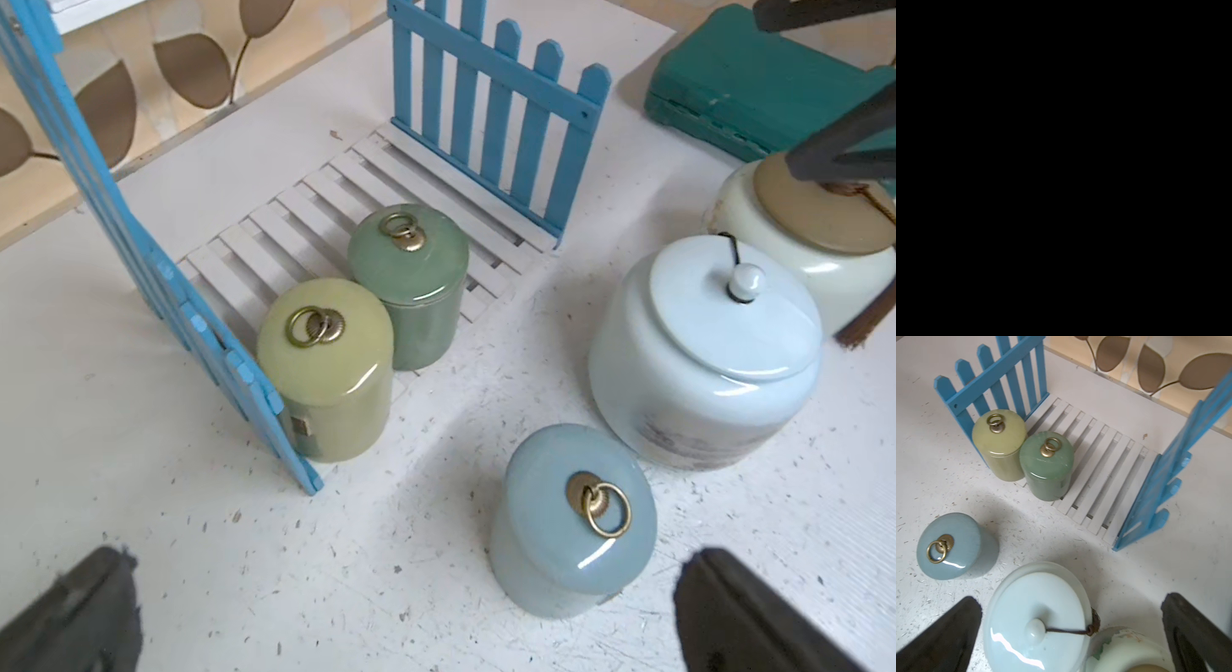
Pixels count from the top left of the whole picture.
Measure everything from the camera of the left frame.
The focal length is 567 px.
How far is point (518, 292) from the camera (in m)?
0.478
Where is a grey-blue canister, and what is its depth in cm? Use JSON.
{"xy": [573, 523], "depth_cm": 28.2}
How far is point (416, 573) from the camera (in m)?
0.349
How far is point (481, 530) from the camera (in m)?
0.365
